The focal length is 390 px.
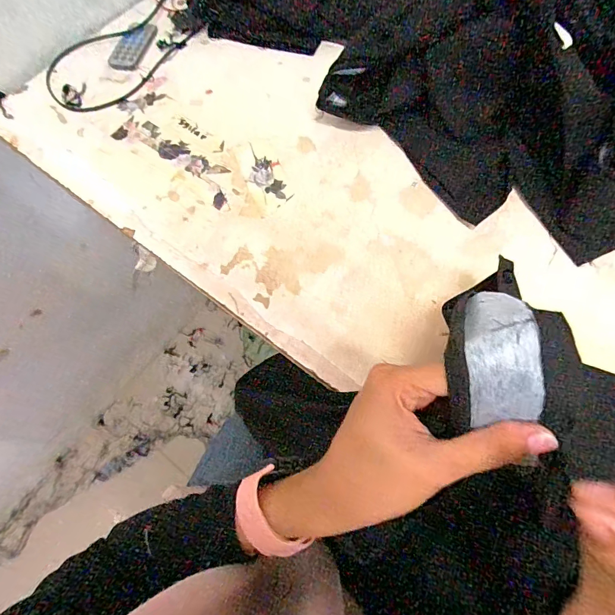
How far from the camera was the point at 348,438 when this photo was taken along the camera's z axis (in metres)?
0.216

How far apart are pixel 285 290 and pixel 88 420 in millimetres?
884

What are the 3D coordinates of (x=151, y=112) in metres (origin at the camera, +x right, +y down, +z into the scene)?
(-0.187, -0.235, 0.471)

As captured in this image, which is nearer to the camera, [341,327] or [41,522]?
[341,327]

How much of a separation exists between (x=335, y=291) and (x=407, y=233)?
0.097m

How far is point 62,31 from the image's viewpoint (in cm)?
49.5

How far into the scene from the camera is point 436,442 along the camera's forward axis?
0.203 meters

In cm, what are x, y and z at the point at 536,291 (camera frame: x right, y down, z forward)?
(21.9, -1.5, 37.4)

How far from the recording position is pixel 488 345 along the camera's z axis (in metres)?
0.190

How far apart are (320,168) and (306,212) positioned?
0.199 ft

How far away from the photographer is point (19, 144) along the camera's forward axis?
1.467 ft

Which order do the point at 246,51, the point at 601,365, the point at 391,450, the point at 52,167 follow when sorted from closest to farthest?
the point at 391,450
the point at 601,365
the point at 52,167
the point at 246,51

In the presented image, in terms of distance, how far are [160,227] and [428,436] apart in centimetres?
33.6

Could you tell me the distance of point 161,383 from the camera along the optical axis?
109.1cm

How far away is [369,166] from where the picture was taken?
42.8 cm

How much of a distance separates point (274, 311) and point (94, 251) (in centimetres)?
61.8

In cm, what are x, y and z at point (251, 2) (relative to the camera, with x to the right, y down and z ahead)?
(-7.5, -40.7, 52.1)

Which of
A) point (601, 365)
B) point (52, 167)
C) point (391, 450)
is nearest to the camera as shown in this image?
point (391, 450)

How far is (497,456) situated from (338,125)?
1.255 ft

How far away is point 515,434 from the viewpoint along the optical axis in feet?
0.642

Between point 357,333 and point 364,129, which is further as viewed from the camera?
point 364,129

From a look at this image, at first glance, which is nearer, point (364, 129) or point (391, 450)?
point (391, 450)

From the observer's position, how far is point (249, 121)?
0.459 metres
